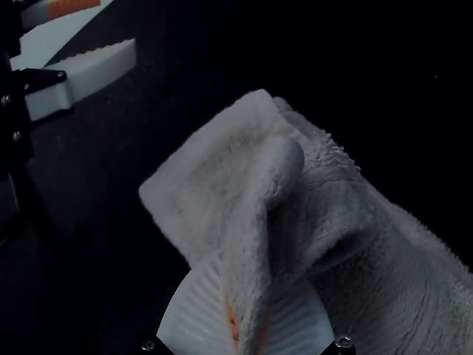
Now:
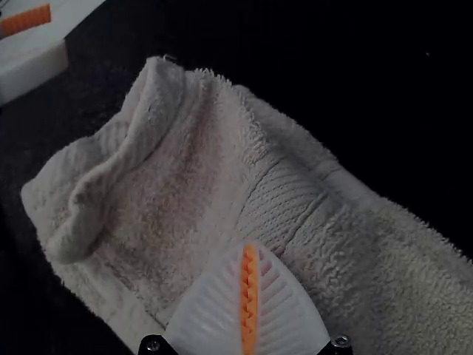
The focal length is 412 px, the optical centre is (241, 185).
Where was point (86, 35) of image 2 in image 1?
[110, 24]
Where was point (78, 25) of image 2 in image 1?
[101, 11]
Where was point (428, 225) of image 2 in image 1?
[428, 225]
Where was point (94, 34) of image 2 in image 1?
[119, 23]
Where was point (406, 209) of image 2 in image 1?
[412, 211]
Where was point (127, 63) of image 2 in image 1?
[159, 58]
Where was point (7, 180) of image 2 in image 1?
[38, 163]
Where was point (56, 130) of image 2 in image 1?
[90, 118]
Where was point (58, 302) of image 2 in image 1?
[107, 282]
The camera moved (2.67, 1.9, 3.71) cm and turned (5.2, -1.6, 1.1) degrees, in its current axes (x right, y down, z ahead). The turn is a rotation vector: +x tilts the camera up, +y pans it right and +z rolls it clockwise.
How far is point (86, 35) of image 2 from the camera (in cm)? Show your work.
Same point in image 1: (110, 24)
Lens distortion: too large to triangulate
Depth ~ 35.4 cm
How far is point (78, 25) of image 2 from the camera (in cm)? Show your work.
Same point in image 1: (101, 11)
Lens distortion: too large to triangulate
Depth ~ 38.1 cm
